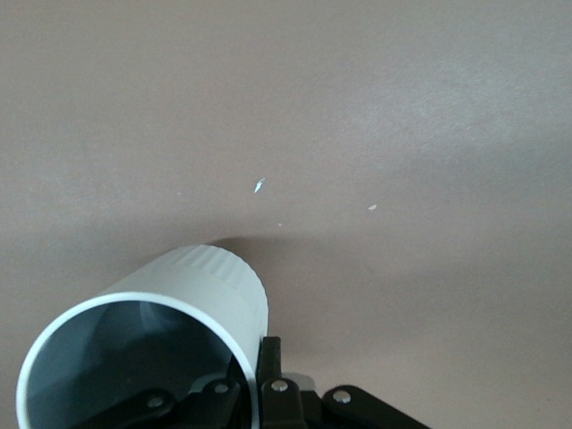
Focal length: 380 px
depth of the spot at pixel (x=571, y=18)
Answer in a sentence.

The spot at pixel (x=571, y=18) sits about 8.5 inches away.

Find the distance between the spot at pixel (x=353, y=202) and the cup at (x=156, y=345). Tell me briefly.

Around 5.4 inches.

Is the spot at pixel (x=539, y=372) more distant from the camera than 20 inches? Return a boolean.

false

how far between the spot at pixel (x=4, y=255) and the spot at pixel (x=571, y=18)
Answer in a sentence.

They're about 14.6 inches apart.

Farther one, the spot at pixel (x=4, y=255) or the cup at (x=156, y=345)? Answer in a sentence.

That's the spot at pixel (x=4, y=255).

How far into the scene is the spot at pixel (x=500, y=29), counting from the camera? Tell me briefly.

Estimated at 8.6 inches.

Guess how far the spot at pixel (x=353, y=202) is from the lens. Answer in a sentence.

I'd estimate 9.0 inches.

